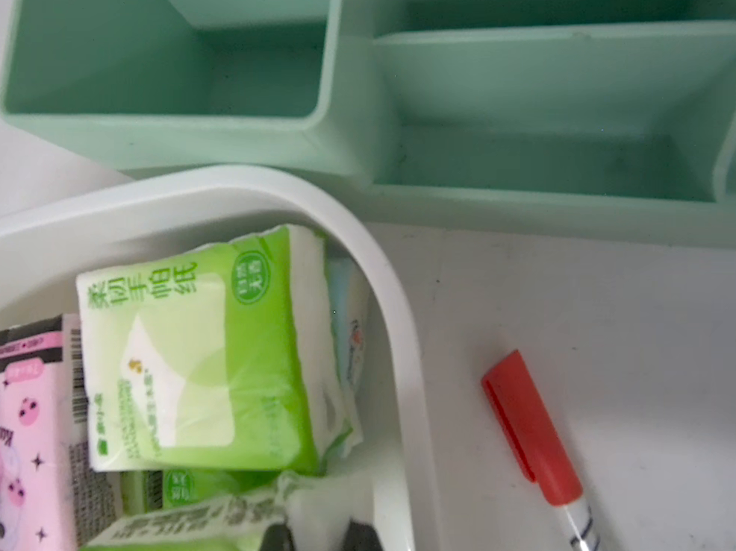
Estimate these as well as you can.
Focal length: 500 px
If the camera were pointing due south, would the pink pack at pixel 19,432 be west or east of the light green pack at pixel 208,345?
east
To pan the camera from the pink pack at pixel 19,432 toward the light green pack at pixel 208,345, which way should it turn, left or right?
right
